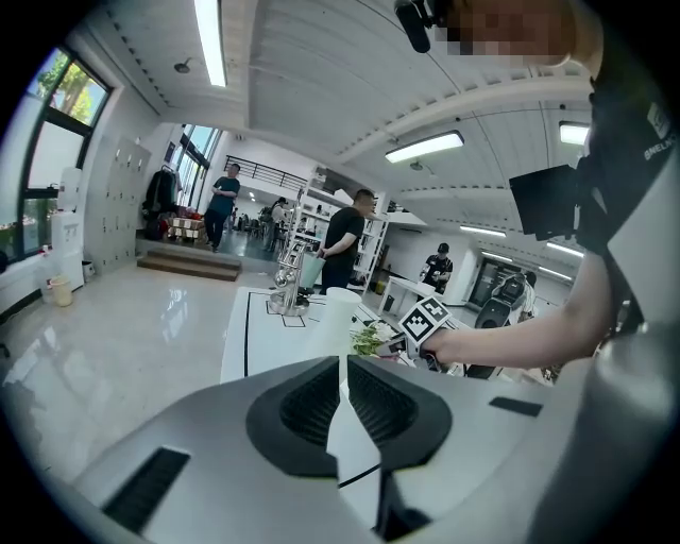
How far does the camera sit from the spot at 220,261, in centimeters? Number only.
256
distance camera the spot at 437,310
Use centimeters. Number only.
30
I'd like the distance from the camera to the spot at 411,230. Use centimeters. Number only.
512
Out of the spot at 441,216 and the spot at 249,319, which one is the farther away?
spot at 441,216
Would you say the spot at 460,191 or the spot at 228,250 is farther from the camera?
spot at 228,250
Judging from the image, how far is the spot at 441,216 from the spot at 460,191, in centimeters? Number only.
170
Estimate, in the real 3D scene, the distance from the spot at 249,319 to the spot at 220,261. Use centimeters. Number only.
293
